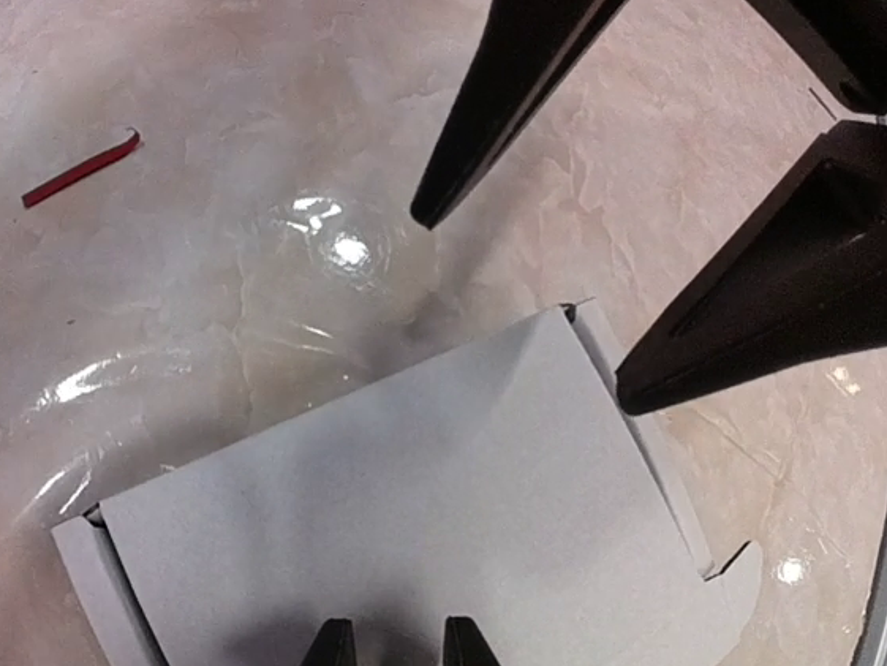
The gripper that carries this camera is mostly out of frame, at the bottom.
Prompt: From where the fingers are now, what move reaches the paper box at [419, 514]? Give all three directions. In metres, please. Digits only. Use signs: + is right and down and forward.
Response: 0.005, -0.011, 0.025

